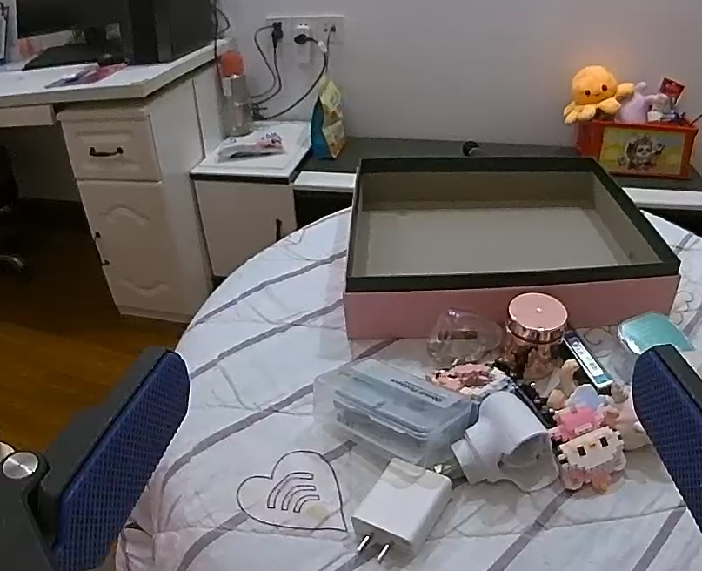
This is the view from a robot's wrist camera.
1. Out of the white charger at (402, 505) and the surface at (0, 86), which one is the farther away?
I think the surface at (0, 86).
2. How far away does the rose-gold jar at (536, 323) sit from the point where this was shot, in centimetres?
36.4 cm.
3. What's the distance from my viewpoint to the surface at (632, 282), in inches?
Maybe 15.4 in.
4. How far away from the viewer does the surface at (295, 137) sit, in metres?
1.544 m or so.
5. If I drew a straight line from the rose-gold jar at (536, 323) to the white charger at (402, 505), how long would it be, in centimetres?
Best guess: 16.2 cm.
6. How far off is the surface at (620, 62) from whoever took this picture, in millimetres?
1347 mm, roughly.
